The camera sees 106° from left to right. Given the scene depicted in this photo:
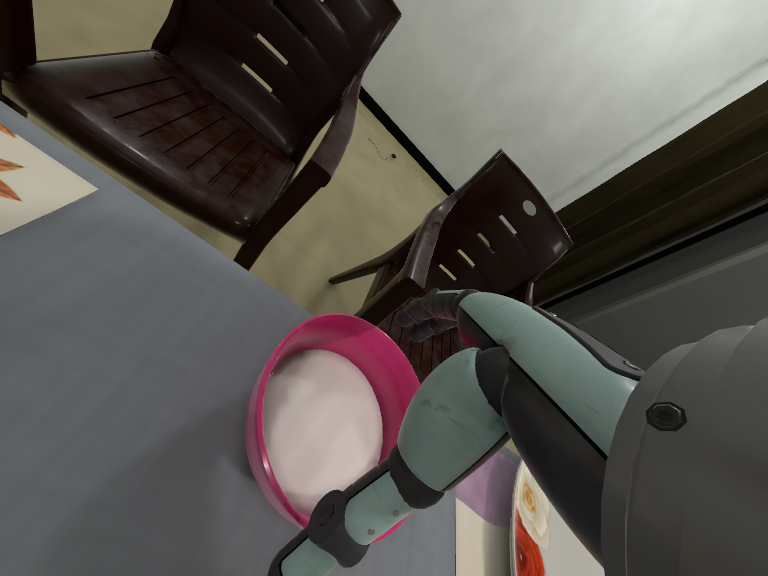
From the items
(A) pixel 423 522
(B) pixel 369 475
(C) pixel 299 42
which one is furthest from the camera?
(C) pixel 299 42

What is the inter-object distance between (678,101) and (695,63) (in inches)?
10.16

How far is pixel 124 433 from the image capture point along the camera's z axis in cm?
12.3

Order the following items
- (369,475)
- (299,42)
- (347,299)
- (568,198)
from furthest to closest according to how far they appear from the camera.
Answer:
(568,198), (347,299), (299,42), (369,475)

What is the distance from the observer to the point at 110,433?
120mm

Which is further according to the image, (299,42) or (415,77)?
(415,77)

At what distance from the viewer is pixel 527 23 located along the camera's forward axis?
231.5cm

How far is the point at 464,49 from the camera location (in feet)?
8.141

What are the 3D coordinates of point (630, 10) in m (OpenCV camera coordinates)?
(1.852, -2.085, 2.178)

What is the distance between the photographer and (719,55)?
2.252m

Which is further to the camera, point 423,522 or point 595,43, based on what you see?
point 595,43

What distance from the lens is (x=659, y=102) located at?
249.3cm

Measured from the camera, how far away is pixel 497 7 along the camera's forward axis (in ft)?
7.496

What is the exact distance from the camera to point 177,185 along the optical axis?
1.907 ft

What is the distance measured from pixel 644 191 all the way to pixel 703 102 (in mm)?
1184

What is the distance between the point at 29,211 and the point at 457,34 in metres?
3.196

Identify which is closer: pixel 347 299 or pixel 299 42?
pixel 299 42

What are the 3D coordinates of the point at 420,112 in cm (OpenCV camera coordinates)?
(35.8, -172.0, 284.1)

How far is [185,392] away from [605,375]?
170mm

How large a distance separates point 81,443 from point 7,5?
706 mm

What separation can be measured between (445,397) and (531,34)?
3306 mm

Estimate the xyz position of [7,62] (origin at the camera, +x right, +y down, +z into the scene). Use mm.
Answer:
(-600, -359, 462)

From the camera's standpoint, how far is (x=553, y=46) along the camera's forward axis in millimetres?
2376
